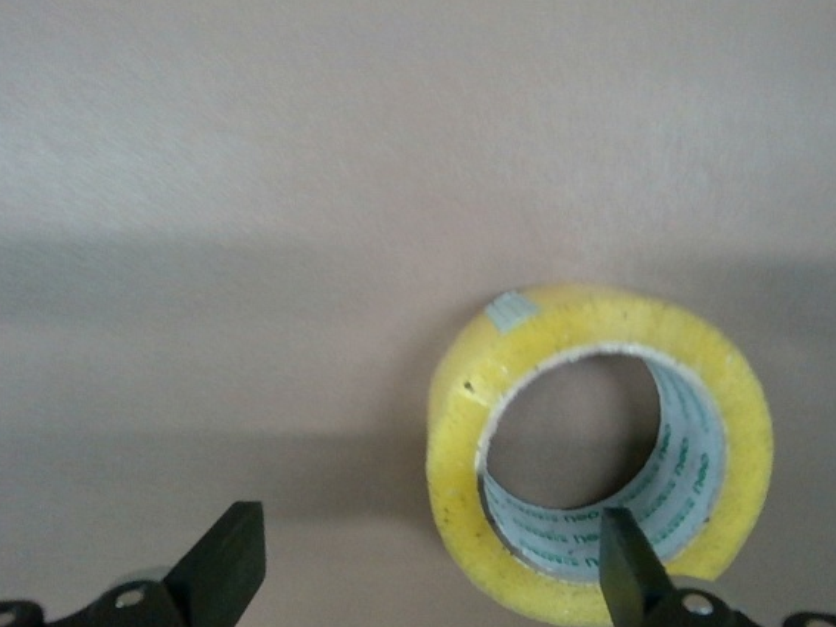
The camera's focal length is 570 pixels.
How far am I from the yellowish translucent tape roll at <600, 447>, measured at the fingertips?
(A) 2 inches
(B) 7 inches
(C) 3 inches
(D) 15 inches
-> (C)
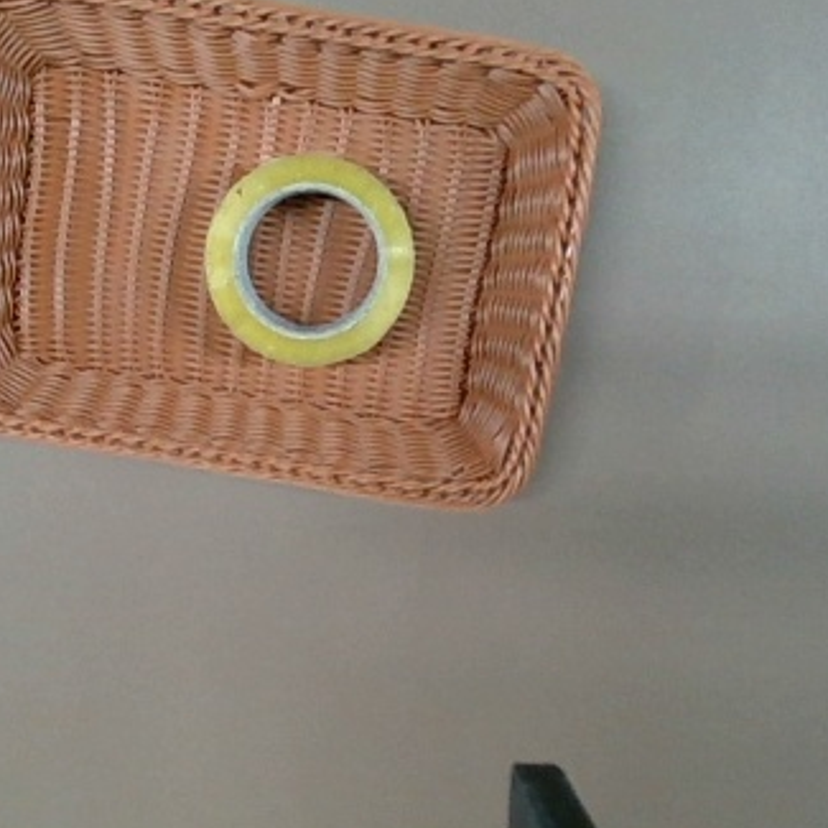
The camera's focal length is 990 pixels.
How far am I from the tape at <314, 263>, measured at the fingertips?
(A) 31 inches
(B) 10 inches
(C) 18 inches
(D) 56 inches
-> (C)
